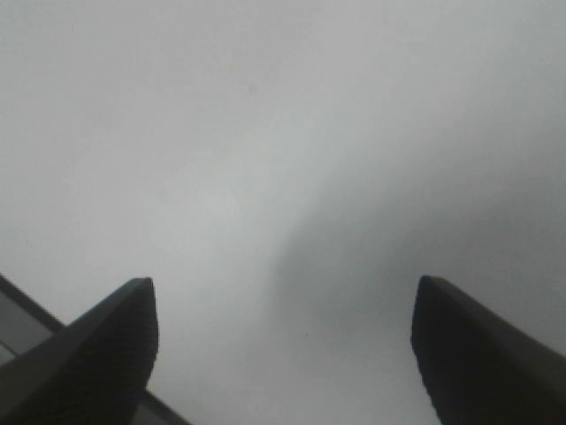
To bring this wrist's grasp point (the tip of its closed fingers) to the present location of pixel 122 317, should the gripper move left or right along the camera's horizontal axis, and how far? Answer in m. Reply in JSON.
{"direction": "left", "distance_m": 0.035}

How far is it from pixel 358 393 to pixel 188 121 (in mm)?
149

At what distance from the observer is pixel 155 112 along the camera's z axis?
0.714 ft

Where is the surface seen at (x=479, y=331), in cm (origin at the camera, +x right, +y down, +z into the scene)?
(3.9, 2.7, 8.8)

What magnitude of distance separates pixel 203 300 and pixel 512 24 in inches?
7.29

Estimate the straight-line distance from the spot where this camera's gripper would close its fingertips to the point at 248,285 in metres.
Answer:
0.091

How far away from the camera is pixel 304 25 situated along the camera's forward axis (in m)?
0.205

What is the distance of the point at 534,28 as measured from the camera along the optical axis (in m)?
0.189

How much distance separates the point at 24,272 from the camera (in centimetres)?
22.9

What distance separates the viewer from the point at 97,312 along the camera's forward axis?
0.095 metres

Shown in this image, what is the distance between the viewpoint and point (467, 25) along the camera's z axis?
0.193 m

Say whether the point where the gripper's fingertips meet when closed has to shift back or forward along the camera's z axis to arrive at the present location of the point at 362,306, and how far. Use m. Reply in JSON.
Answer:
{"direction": "forward", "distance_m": 0.080}

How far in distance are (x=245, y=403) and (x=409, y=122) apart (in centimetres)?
15.1

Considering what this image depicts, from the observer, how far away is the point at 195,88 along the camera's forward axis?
0.214 m

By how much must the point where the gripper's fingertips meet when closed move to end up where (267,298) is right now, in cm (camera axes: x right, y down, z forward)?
(-0.7, 1.7, 8.7)

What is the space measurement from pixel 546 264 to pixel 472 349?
0.122m

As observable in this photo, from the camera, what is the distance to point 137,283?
0.111m

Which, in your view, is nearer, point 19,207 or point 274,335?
point 274,335

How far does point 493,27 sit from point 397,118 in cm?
5.5

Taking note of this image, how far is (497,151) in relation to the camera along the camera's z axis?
0.625 feet

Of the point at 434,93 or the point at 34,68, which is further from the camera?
the point at 34,68

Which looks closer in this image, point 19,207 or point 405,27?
point 405,27

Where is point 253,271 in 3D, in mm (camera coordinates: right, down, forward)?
(-14, 36, 208)

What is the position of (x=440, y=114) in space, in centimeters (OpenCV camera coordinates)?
(6.9, -3.5, 19.4)
